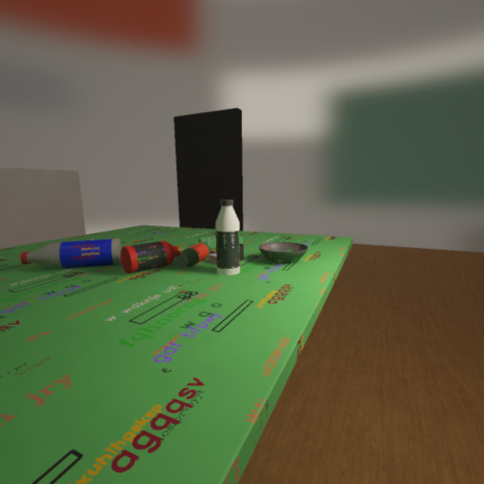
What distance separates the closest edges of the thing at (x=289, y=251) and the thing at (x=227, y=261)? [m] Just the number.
0.08
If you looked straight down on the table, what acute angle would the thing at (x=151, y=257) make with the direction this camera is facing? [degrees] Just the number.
47
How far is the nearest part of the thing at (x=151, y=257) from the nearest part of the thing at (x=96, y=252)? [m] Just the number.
0.04
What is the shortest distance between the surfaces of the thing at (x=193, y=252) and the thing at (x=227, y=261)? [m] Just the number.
0.06
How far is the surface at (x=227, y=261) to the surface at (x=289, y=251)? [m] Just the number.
0.24
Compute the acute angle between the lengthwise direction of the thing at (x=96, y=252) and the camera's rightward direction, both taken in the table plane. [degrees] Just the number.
16
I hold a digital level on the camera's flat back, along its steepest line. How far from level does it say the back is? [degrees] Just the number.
79
